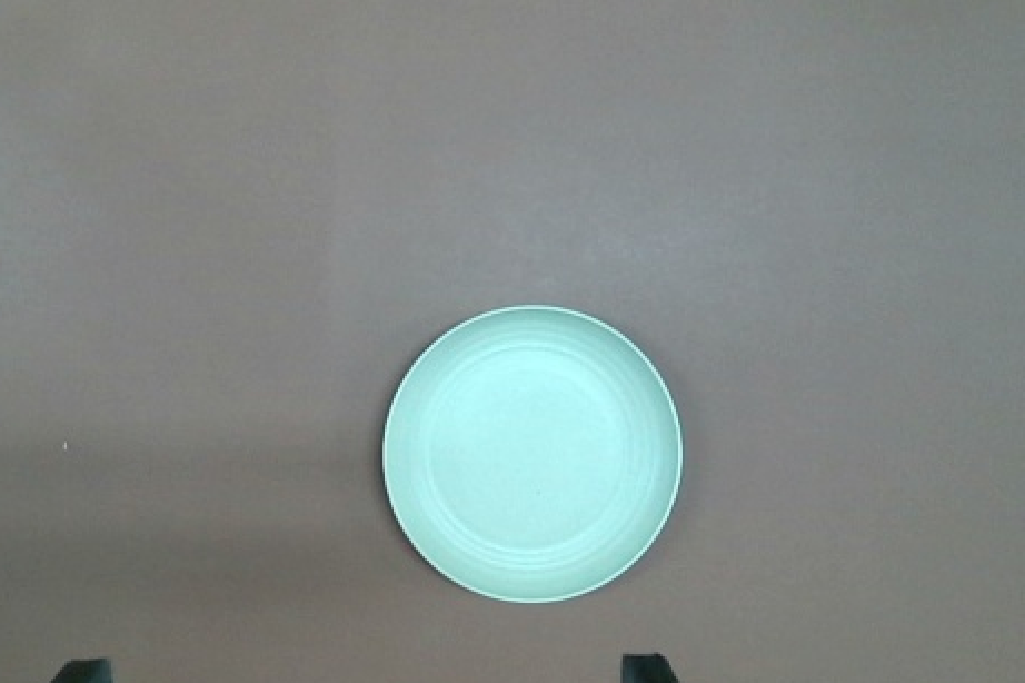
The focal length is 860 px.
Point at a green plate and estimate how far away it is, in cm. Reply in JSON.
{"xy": [532, 454], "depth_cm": 66.5}
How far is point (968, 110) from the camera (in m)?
0.653
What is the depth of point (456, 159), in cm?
66.4
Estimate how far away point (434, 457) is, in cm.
66.5
